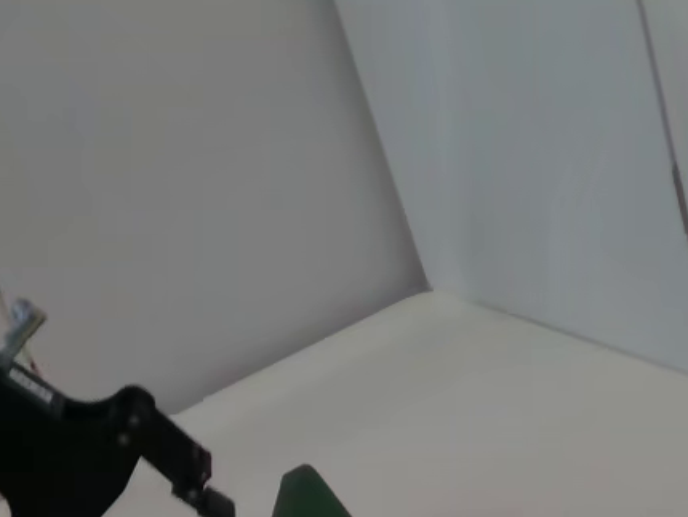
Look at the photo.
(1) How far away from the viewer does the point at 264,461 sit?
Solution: About 76 cm.
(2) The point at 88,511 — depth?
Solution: About 42 cm.
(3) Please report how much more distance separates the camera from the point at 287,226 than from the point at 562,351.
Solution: About 18 cm.
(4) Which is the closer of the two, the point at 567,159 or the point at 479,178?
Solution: The point at 567,159.
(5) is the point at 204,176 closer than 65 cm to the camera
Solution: No.
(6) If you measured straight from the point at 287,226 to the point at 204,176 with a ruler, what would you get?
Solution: About 10 cm.
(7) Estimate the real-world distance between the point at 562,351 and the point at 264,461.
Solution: About 25 cm.
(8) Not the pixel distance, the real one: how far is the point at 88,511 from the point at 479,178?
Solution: About 47 cm.
